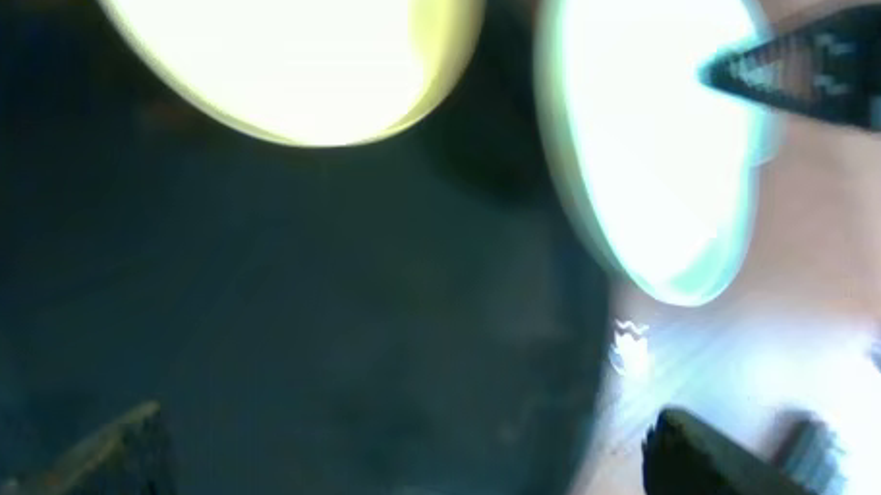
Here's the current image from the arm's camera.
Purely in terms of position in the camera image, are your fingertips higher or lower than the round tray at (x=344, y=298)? lower
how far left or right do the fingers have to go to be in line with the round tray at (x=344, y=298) 3.1 centimetres to the left
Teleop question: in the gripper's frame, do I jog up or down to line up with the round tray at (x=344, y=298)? down
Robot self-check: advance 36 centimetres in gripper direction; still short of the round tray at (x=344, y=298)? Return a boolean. false
